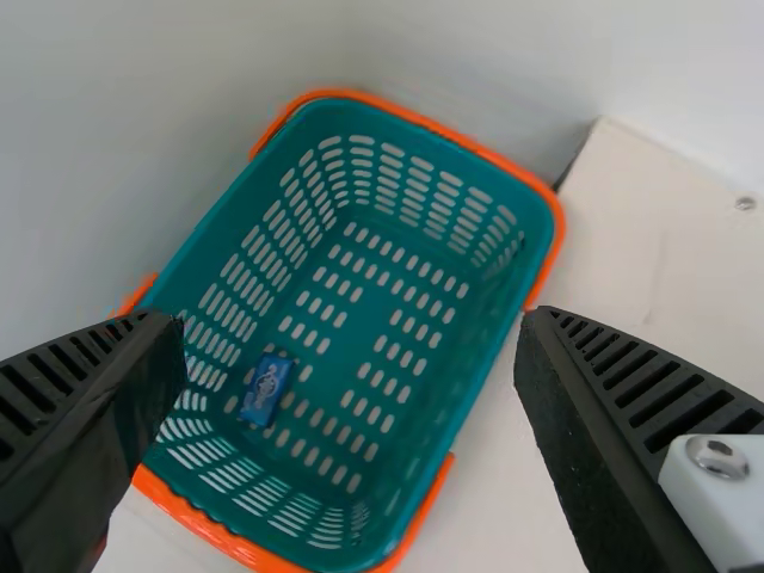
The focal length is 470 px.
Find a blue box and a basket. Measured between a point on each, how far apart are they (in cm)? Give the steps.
Blue box: pixel (266, 388), depth ≈ 51.7 cm
Basket: pixel (375, 251), depth ≈ 59.9 cm
Difference in the image plane ≈ 19.7 cm
Depth difference = 59.9 − 51.7 = 8.2 cm
Total distance = √(difference in the image plane² + depth difference²) = √(19.7² + 8.2²) = 21.3 cm
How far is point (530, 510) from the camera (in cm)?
37.3
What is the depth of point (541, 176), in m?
0.619
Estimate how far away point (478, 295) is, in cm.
55.2
